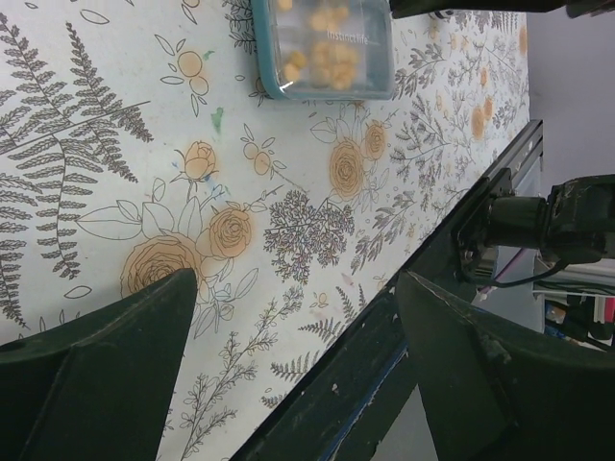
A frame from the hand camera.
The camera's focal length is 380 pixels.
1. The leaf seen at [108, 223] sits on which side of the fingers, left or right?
left
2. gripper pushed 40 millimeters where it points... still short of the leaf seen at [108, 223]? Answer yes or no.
no
